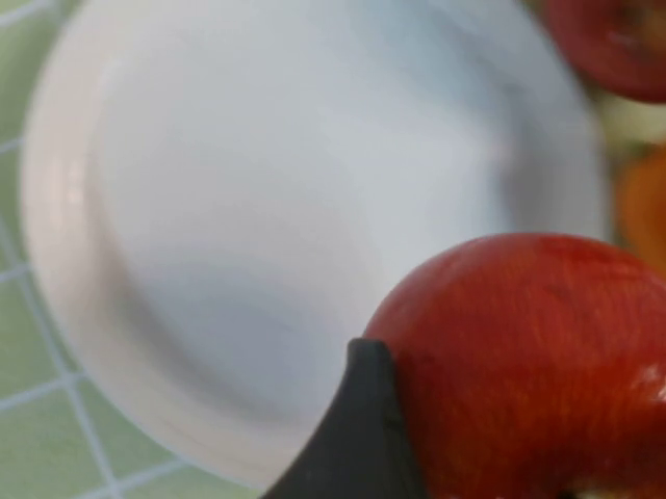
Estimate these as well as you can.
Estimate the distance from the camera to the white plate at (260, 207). Around 8.6 inches
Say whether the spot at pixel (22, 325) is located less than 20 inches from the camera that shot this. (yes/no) Yes
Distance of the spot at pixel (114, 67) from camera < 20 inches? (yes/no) Yes
